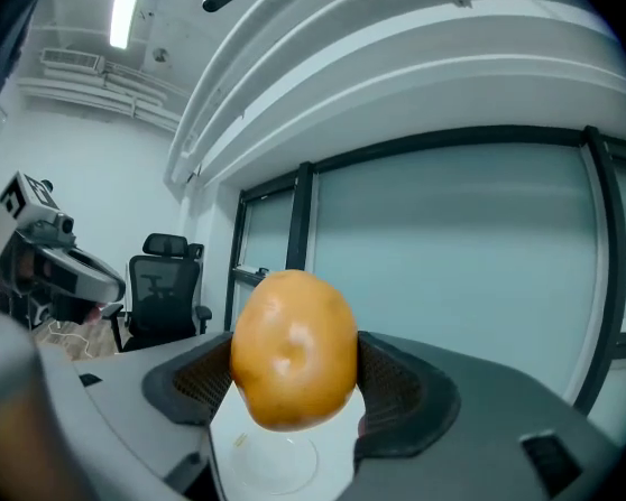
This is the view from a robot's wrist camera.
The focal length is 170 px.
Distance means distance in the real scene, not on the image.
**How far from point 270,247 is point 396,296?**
approx. 1.03 meters

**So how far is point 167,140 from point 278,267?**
approx. 2.62 meters

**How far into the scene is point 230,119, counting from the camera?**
approx. 0.89 meters

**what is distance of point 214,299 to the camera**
approx. 1.56 meters

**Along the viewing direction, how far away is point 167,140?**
approx. 1.75 meters

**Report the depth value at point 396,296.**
approx. 0.78 meters

